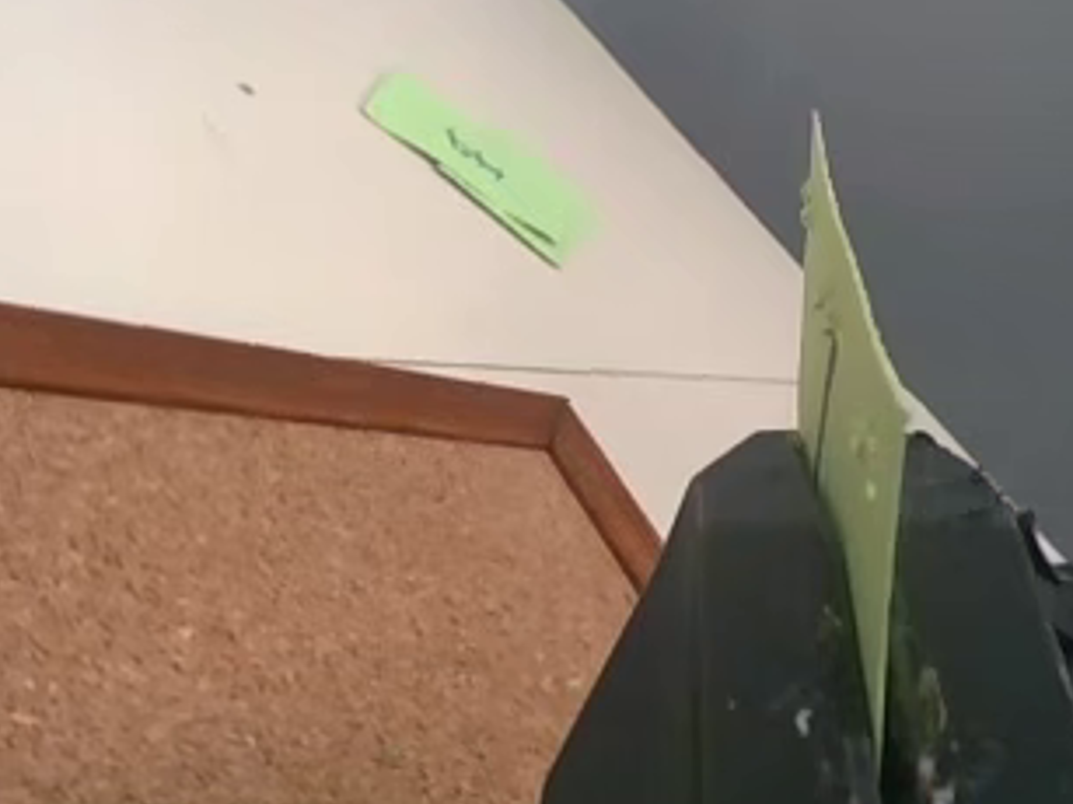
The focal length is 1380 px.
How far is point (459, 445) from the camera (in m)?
0.294
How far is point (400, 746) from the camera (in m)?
0.216
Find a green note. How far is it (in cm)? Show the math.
Location: (480, 155)
Edge pixels: (384, 80), (583, 240)
Span in pixels = √((583 − 384)² + (240 − 80)²) = 255 px
Real span ≈ 8.7 cm
Distance from the camera = focal length × real span / span in pixels = 1380 × 8.7 / 255 = 47.1 cm
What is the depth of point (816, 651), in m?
0.067
